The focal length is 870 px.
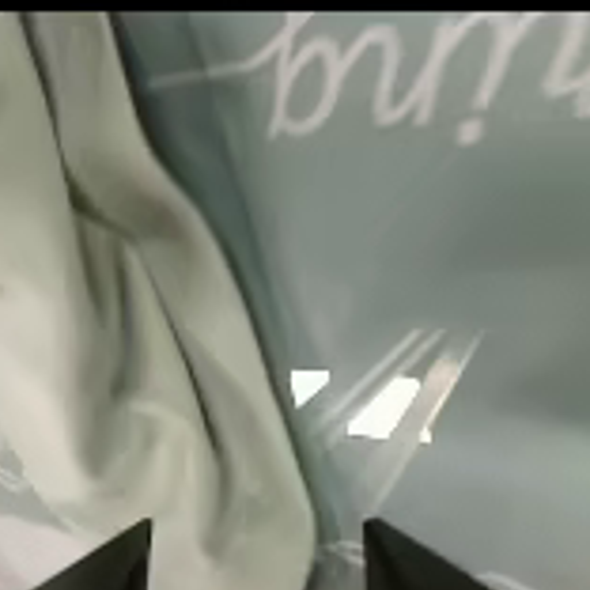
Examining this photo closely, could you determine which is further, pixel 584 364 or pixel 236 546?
pixel 236 546

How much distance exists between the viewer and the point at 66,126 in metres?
0.202

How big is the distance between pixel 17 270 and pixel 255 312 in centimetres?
5.8

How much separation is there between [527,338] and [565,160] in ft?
0.114

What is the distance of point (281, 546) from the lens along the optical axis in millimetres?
231

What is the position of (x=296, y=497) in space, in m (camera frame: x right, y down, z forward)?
(0.001, 0.051, 0.217)

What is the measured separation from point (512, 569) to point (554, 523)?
0.062 ft

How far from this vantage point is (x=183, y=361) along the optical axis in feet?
0.715

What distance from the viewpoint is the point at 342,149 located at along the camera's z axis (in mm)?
164

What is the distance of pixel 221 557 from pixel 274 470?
42 millimetres

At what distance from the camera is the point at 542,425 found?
171mm

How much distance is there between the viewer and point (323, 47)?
15.9cm

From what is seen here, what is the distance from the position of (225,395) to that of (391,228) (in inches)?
2.77

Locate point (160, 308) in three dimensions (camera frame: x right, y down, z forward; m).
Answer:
(-0.033, 0.003, 0.213)

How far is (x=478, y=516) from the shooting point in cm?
19.0

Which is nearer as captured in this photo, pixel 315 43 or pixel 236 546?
pixel 315 43

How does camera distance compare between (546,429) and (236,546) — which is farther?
(236,546)

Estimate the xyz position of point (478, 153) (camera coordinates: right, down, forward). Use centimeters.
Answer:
(3.1, -2.4, 15.2)

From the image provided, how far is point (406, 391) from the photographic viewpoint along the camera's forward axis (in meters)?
0.185

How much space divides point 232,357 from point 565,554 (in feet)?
0.281

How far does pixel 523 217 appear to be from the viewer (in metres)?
0.153
